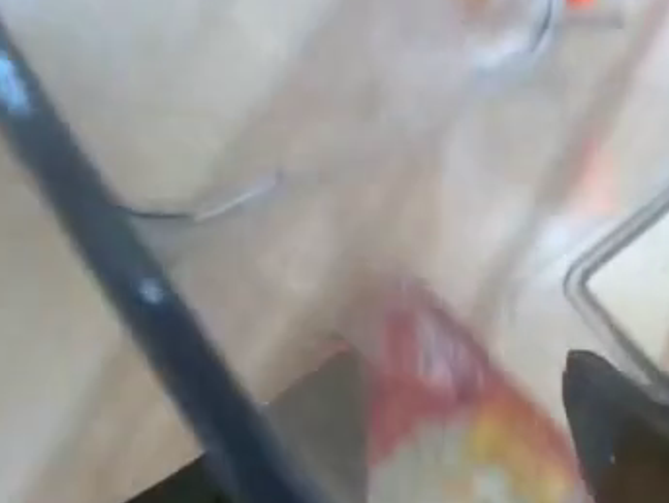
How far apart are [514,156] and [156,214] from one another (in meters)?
0.11

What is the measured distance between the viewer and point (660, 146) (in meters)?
0.23

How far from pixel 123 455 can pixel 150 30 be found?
8.9 cm

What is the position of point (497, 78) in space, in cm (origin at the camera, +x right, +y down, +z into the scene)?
(4.7, -5.0, 17.8)

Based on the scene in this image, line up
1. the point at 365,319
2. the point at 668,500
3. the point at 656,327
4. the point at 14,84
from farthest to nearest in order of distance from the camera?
the point at 656,327
the point at 365,319
the point at 14,84
the point at 668,500

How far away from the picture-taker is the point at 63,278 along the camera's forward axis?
0.415 ft

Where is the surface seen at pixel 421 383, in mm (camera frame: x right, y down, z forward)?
(26, 38, 179)

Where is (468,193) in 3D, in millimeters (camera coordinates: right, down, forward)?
(40, -17, 182)

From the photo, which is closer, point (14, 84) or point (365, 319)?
point (14, 84)

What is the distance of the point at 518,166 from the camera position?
19.1 centimetres

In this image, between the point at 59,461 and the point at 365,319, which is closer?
the point at 59,461

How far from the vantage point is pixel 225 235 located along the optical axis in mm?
143

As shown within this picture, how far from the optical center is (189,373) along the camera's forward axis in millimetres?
145

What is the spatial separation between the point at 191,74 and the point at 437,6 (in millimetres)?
68

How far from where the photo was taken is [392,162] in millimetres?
164

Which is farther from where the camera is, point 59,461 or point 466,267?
point 466,267

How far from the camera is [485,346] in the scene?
0.20 m

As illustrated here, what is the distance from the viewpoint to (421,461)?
0.595 feet

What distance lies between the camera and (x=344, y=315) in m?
0.16

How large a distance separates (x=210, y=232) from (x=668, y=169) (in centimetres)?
19.1

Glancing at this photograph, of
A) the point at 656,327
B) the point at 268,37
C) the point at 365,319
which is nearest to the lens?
the point at 268,37

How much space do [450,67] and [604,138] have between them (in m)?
0.08

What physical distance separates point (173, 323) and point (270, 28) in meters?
0.07
